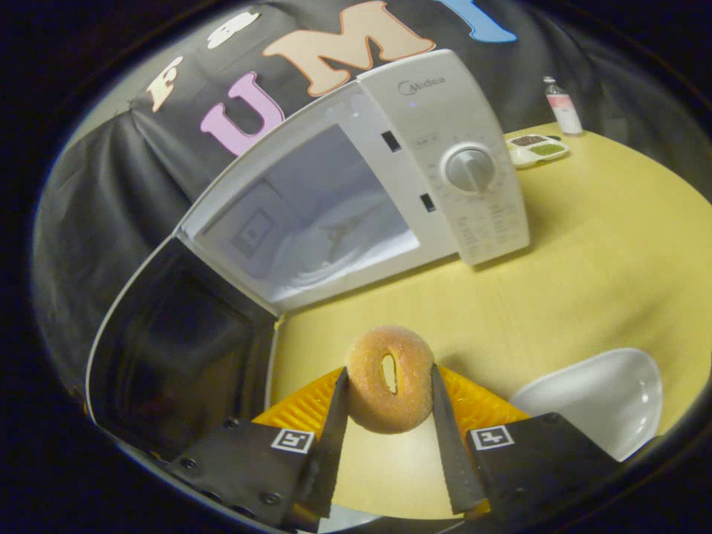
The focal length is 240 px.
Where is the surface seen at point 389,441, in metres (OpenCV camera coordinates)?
(0.023, 0.182, 0.163)

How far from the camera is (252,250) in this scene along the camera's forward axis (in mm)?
335

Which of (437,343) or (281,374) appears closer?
(437,343)

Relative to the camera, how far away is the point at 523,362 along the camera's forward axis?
5.77 inches

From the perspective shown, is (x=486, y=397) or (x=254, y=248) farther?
(x=254, y=248)

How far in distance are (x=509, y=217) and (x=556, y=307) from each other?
10.6 cm

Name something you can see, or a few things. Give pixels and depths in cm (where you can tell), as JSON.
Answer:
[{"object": "bottle", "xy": [563, 107]}, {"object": "table", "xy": [616, 245]}, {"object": "sugared donut", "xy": [391, 378]}, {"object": "white plate", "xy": [594, 400]}, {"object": "white microwave", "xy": [464, 167], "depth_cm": 15.4}, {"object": "small sectioned dish", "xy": [538, 148], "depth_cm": 30.9}]

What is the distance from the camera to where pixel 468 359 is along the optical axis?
0.594 feet

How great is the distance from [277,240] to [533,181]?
16.64 inches

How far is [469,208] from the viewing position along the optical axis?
0.185 meters

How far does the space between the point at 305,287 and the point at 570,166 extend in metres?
0.507

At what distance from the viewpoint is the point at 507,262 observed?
8.87 inches

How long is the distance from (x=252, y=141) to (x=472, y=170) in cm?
67.6

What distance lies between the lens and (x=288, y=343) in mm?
340

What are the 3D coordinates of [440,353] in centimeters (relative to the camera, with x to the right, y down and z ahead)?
(7.8, 9.3, 20.2)

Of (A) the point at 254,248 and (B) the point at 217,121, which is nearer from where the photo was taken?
(A) the point at 254,248

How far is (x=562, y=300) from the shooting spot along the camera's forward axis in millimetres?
157

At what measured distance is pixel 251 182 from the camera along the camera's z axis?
227mm
